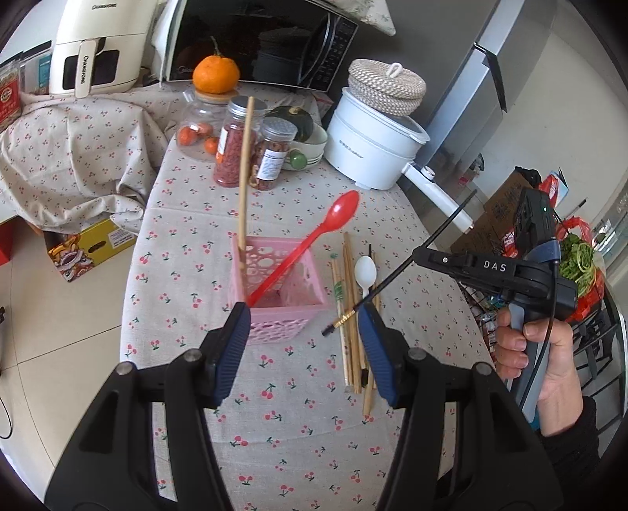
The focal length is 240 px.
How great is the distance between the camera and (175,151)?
396 millimetres

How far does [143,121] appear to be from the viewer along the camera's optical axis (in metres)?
0.37

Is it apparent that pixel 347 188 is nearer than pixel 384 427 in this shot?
No

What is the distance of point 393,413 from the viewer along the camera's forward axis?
9.43 inches

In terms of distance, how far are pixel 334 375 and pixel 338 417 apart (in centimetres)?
5.3

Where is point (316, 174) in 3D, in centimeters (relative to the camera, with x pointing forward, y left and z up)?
(50.7, -2.7, 15.7)

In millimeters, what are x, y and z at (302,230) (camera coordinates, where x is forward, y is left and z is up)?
(389, 1, 26)

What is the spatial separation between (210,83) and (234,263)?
12.31 inches

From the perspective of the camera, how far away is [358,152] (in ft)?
1.56

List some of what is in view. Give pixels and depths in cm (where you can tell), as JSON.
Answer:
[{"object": "jars", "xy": [251, 149]}, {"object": "basket", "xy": [275, 299], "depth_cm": 28.7}, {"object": "white spoon", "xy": [366, 271], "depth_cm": 36.1}, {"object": "red spoon", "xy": [341, 211], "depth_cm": 21.6}, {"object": "white pot", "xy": [373, 153], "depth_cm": 46.5}, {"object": "bench", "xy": [306, 413], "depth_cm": 21.6}]

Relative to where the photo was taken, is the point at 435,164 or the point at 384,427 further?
the point at 435,164

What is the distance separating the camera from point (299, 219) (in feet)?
1.32

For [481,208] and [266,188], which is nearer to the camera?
[266,188]

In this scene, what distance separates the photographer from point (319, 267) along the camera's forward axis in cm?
35.6

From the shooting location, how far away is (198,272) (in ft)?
0.91

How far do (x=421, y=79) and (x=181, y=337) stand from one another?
2.008 feet

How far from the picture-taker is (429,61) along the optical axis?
47.4 centimetres

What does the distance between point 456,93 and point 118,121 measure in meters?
0.82
